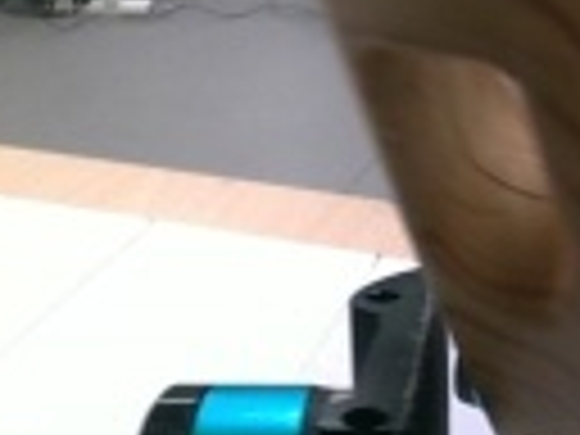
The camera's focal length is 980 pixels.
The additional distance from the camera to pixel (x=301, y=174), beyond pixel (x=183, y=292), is one hundred sixty-eight centimetres.
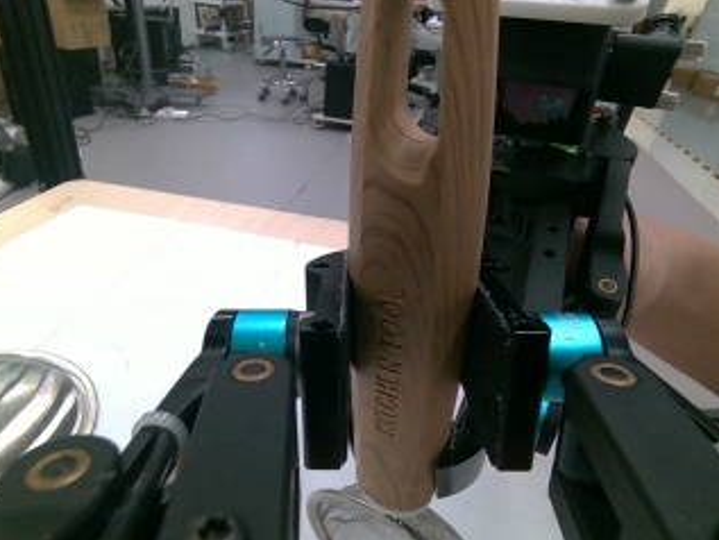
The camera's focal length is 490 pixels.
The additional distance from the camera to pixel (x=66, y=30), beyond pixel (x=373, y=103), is two hundred sixty-nine centimetres.
